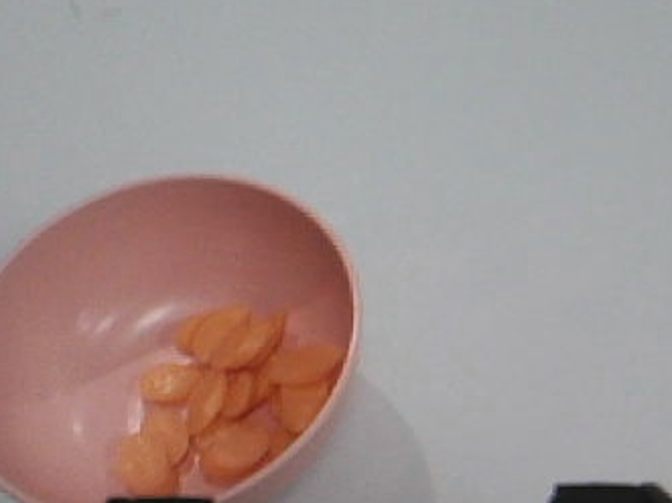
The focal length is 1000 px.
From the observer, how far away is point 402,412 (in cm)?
35.7

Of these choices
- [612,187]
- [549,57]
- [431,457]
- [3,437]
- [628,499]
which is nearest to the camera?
[628,499]

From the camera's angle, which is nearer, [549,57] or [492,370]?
[492,370]

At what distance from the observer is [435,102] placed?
44.8 cm

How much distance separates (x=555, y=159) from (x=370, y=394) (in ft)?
0.435

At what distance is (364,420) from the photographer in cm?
35.7

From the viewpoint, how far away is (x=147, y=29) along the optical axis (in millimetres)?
508

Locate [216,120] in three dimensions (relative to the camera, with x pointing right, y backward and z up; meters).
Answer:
(-0.055, -0.461, 0.060)

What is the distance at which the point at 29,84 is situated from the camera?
495 millimetres

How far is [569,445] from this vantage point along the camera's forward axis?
1.118 feet

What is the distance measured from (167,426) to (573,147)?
203mm

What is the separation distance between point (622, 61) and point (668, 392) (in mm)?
166

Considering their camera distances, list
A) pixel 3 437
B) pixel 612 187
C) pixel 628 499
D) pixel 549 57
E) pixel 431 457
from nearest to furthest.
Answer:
pixel 628 499 < pixel 3 437 < pixel 431 457 < pixel 612 187 < pixel 549 57

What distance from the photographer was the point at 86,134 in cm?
46.9

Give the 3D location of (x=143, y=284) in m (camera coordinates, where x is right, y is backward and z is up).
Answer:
(-0.070, -0.366, -0.012)

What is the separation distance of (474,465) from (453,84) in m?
0.187

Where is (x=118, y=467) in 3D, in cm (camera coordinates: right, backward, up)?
(-7.6, -34.9, -7.6)

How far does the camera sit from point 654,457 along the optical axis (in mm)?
334

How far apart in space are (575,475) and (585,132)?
15.7 cm

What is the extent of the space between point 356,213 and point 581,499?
0.313 meters

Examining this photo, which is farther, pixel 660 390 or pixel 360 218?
pixel 360 218

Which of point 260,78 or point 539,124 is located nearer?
point 539,124

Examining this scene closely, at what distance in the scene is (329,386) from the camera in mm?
339
